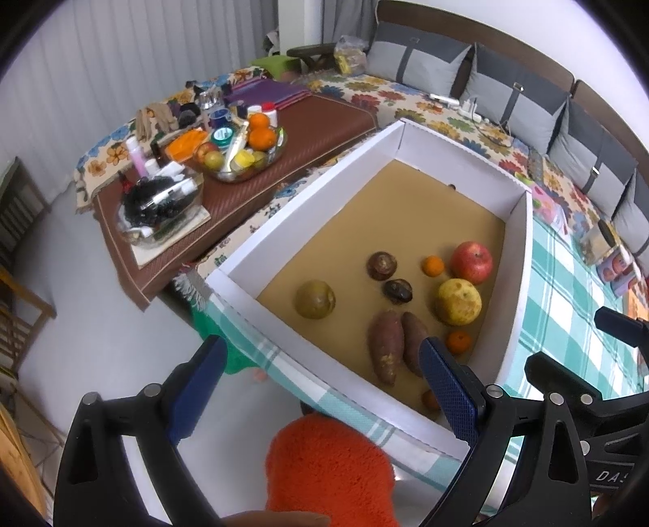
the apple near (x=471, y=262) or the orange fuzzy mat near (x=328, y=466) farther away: the apple
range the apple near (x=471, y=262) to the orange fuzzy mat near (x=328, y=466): 31.7 cm
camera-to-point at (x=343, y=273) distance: 35.4 cm
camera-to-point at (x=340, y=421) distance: 25.4 cm
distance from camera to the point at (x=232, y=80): 86.9 cm
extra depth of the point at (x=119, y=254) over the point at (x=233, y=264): 21.3 cm
